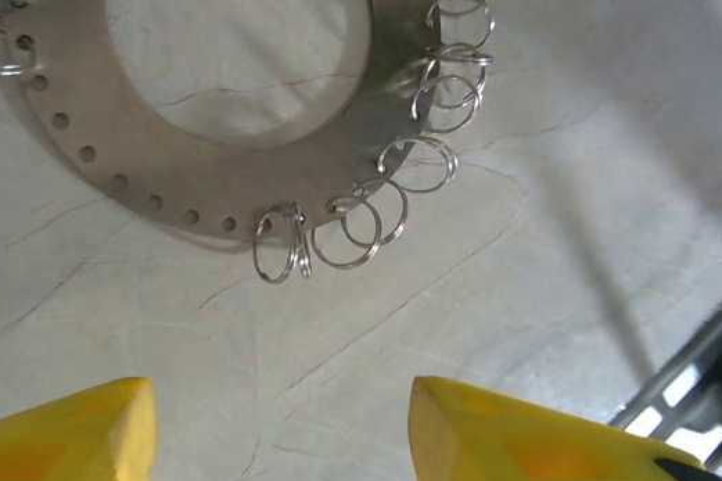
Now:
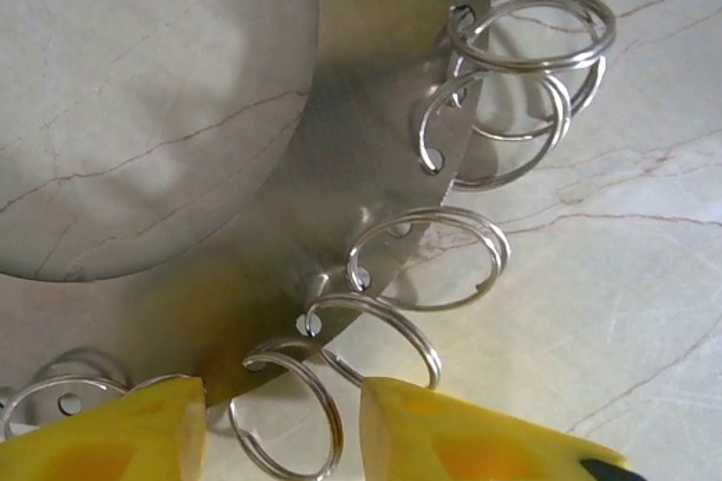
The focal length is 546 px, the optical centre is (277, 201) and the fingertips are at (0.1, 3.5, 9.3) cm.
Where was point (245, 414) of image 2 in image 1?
[322, 237]
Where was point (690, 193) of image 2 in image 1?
[500, 160]
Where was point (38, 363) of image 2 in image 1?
[213, 196]
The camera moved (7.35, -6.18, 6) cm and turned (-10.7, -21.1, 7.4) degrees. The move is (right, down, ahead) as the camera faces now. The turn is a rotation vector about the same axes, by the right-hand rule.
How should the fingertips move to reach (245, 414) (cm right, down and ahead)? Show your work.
Match in image 1: (322, 237)
Lens distortion: small
Corrected for the turn = (322, 237) rotated by (10.7, 21.1, -7.4) degrees = (540, 111)
Disparity in y = 111 − 414 = -303 px
Pixels from centre = 111 − 201 = -90 px
Depth = (focal length × move down − pixels from centre × move ahead) ÷ disparity = (546 × (-6.18) − (-90) × 6) ÷ (-303) = (-3374.28 − (-540)) ÷ (-303) = -2834.28 ÷ (-303) = 9.4 cm
Right of the camera = (x − centre x) × depth ÷ focal length = (245 − 277) × 9.4 ÷ 546 = -0.6 cm
Down from the camera = (y − centre y) × depth ÷ focal length = (414 − 201) × 9.4 ÷ 546 = 3.7 cm
Offset = (right, down, depth) − fingertips = (-0.6, 3.7, 9.4) − (0.1, 3.5, 9.3) = (-0.7, 0.2, 0.1) cm
Between the fingers? yes
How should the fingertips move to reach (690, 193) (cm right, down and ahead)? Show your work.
Match in image 1: (500, 160)
Lens distortion: small
Corrected for the turn = (500, 160) rotated by (10.7, 21.1, -7.4) degrees = (792, -27)
Disparity in y = -27 − 193 = -220 px
Pixels from centre = -27 − 201 = -228 px
Depth = (focal length × move down − pixels from centre × move ahead) ÷ disparity = (546 × (-6.18) − (-228) × 6) ÷ (-220) = (-3374.28 − (-1368)) ÷ (-220) = -2006.28 ÷ (-220) = 9.1 cm
Right of the camera = (x − centre x) × depth ÷ focal length = (690 − 277) × 9.1 ÷ 546 = 6.9 cm
Down from the camera = (y − centre y) × depth ÷ focal length = (193 − 201) × 9.1 ÷ 546 = -0.1 cm
Offset = (right, down, depth) − fingertips = (6.9, -0.1, 9.1) − (0.1, 3.5, 9.3) = (6.8, -3.6, -0.2) cm
Between the fingers? no
